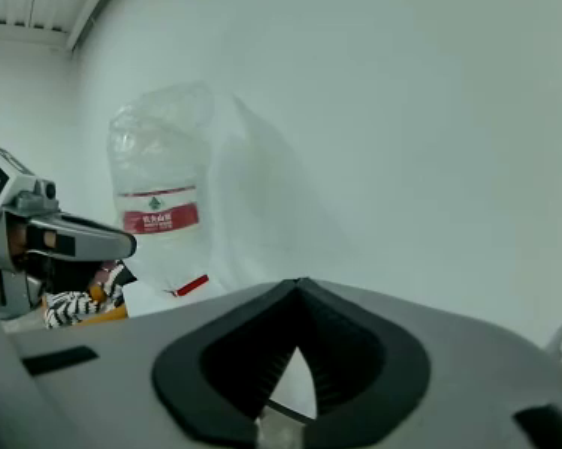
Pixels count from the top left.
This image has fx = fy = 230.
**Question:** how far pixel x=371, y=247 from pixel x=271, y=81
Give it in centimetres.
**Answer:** 52.5

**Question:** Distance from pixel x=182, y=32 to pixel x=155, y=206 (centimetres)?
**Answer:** 77.5

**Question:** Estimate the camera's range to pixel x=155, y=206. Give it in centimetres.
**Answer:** 50.9

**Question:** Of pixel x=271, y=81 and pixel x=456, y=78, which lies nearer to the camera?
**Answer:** pixel x=456, y=78

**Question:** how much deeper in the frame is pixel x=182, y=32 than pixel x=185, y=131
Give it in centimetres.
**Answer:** 20.3

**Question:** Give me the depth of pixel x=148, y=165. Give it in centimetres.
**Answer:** 48.7

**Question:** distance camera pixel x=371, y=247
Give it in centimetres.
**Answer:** 55.0

